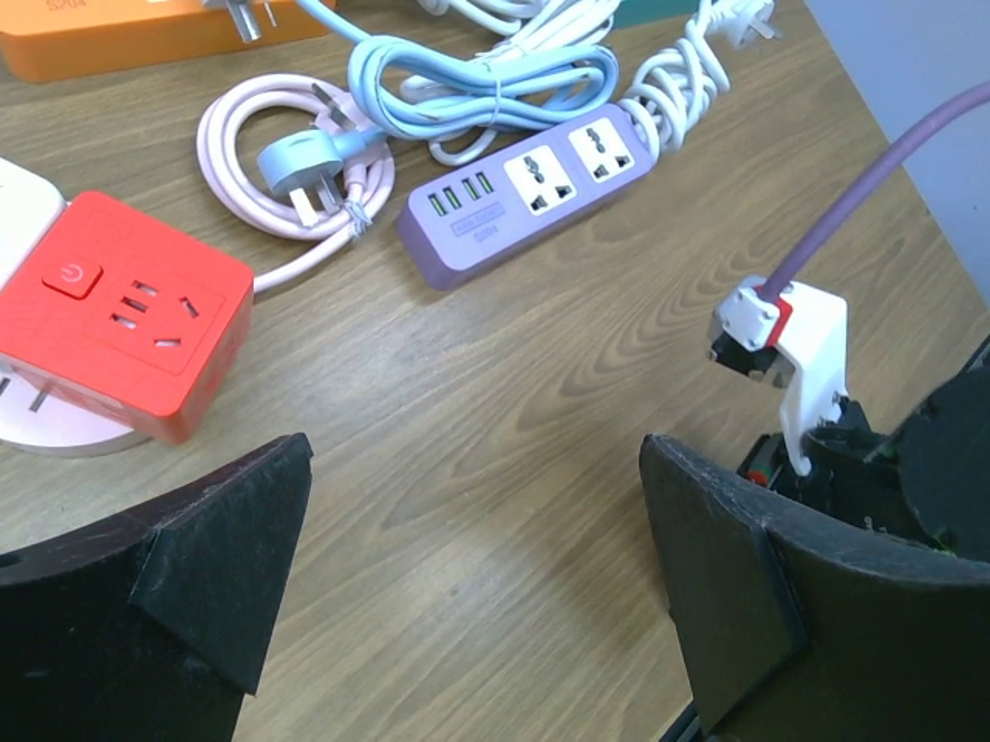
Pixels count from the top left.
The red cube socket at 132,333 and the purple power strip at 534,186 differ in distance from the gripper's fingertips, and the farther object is the purple power strip.
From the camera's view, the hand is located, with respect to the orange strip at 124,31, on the right.
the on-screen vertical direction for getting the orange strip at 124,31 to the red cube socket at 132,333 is down
